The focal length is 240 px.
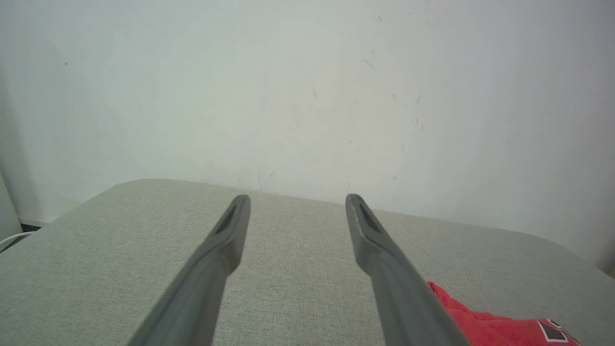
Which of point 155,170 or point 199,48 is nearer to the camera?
point 199,48

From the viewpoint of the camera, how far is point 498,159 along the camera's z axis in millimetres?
677

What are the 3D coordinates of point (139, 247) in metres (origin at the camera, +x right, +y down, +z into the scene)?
(-0.226, 0.088, 0.312)

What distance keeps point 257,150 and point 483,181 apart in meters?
0.686

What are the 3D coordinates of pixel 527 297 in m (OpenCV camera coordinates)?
(0.324, 0.169, 0.327)

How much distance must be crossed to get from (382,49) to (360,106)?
0.473 ft

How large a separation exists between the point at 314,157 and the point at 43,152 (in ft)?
2.707

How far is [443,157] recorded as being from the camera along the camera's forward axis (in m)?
0.677

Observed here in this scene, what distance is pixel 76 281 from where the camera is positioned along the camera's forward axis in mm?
254

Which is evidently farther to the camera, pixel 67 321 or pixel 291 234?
pixel 291 234

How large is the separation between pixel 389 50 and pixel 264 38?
30.9cm

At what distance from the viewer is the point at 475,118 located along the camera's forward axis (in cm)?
63.6

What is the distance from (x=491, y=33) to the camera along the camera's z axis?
0.559 metres

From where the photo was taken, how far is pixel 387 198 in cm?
72.4

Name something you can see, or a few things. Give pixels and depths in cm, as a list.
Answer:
- white wall (307, 86): 60.9 cm

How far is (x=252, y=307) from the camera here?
25.2cm

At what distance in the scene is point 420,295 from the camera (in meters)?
0.061

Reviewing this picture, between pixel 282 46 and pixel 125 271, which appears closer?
pixel 125 271
